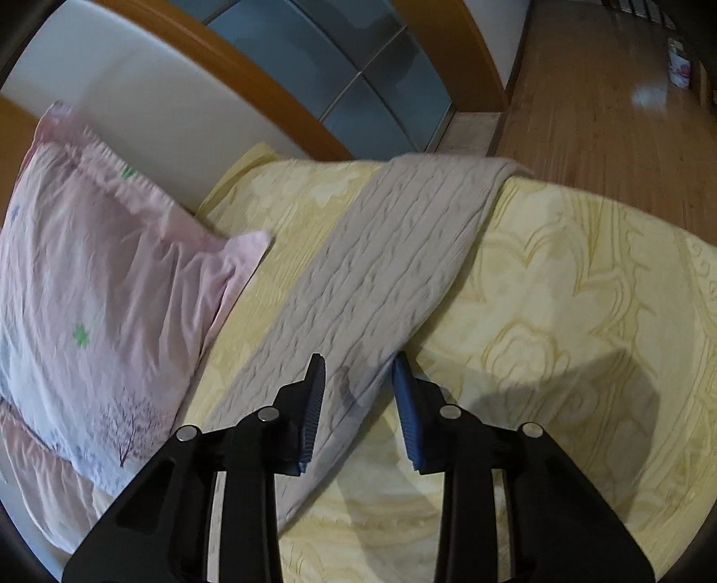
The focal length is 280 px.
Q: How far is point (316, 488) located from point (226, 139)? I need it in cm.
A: Around 44.9 centimetres
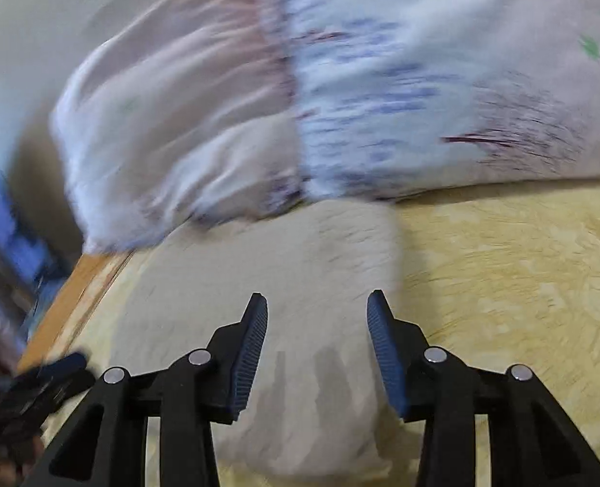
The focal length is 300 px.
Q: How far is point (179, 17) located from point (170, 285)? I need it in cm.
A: Around 30.7 centimetres
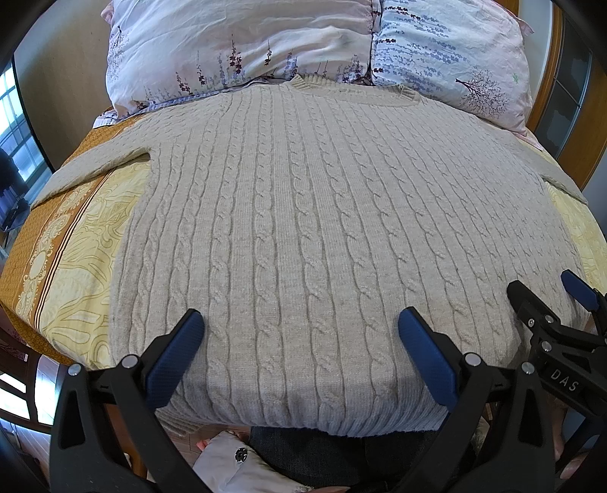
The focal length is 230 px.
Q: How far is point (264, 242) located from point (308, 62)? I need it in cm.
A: Around 33.4 centimetres
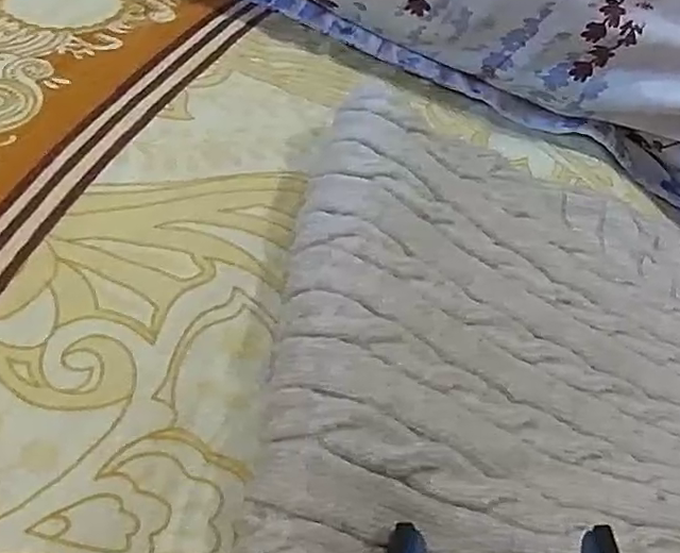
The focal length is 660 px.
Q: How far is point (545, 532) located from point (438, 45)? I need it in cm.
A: Around 17.7 centimetres
